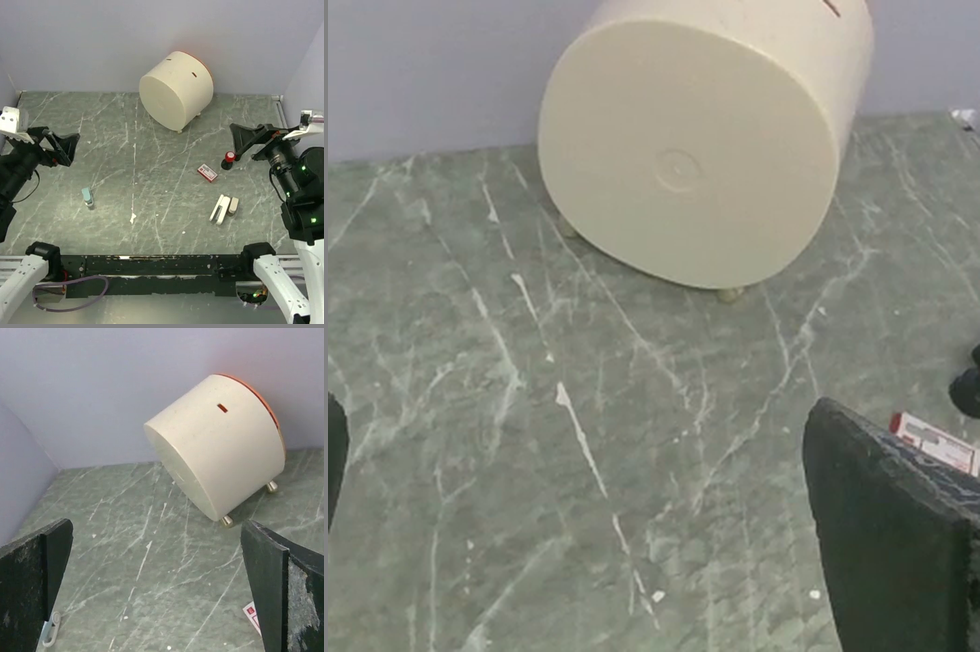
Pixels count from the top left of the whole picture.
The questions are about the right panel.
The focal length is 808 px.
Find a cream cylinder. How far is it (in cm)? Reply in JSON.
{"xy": [703, 116], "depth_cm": 55.9}
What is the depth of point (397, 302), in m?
0.640
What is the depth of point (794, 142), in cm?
54.7
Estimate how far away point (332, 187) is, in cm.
70.3
